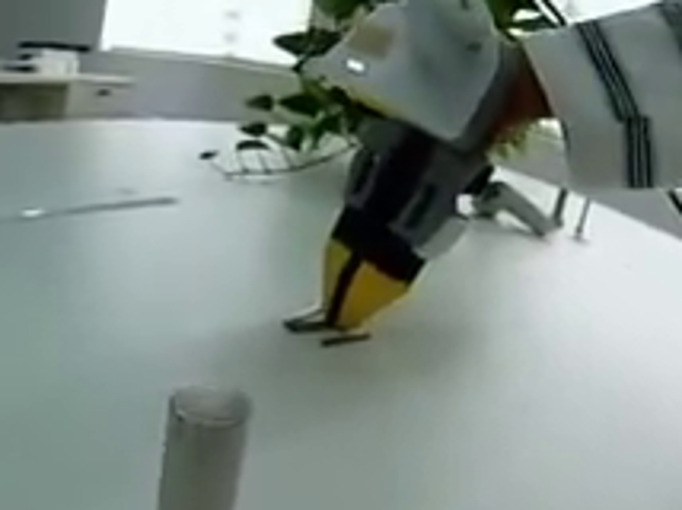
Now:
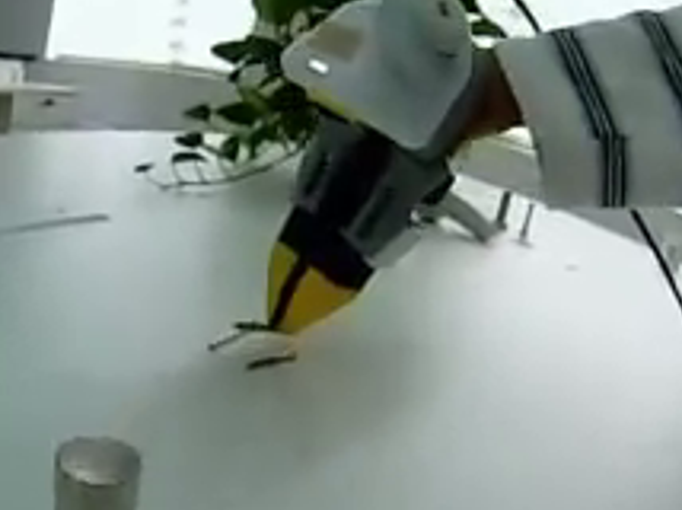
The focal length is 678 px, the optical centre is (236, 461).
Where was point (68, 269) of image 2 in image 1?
[133, 250]
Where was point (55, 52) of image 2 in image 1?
[110, 43]
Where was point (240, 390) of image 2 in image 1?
[313, 366]
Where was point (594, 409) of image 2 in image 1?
[648, 401]
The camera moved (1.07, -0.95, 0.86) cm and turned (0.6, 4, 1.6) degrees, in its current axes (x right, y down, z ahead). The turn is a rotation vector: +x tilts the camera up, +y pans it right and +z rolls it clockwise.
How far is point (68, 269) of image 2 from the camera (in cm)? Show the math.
Same point in image 1: (133, 250)
Lens distortion: too large to triangulate
Depth by eye ≈ 45.3 cm
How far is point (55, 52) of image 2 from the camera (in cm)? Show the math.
Same point in image 1: (110, 43)
Lens distortion: too large to triangulate
Depth by eye ≈ 345.1 cm
